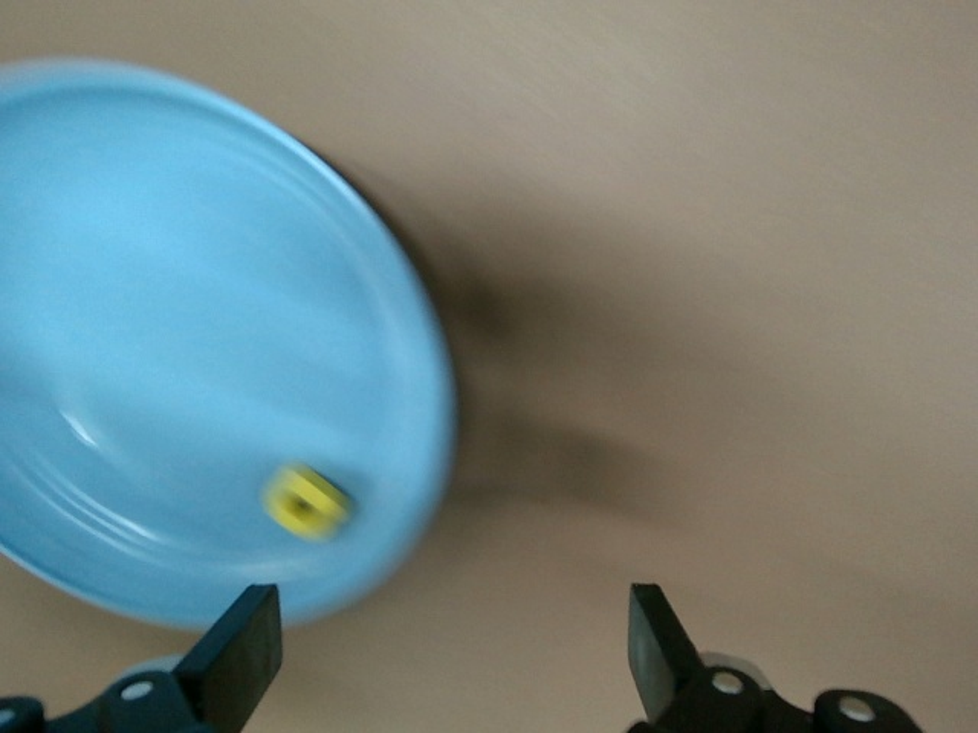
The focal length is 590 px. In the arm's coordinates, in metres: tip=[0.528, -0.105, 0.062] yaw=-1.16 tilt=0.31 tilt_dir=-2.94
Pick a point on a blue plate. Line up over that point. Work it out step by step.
Blue plate: at (167, 304)
Where the gripper would land: (477, 468)
Gap right in the picture ≈ -0.106 m
Gap up in the picture ≈ 0.066 m
Picture right, in the arm's axes = (cos(yaw), sin(yaw)) = (cos(-1.16), sin(-1.16)) = (0.399, -0.917)
Picture up, in the arm's axes = (-sin(yaw), cos(yaw)) = (0.917, 0.399)
Move = gap right × picture right + gap up × picture up = -0.106 × (0.399, -0.917) + 0.066 × (0.917, 0.399) = (0.018, 0.124) m
Target = tip + move = (0.528, -0.105) + (0.018, 0.124) = (0.546, 0.019) m
Distance to move = √(0.018² + 0.124²) = 0.125 m
Lined up already (within 0.02 m)? 0.125 ≥ 0.02, so no
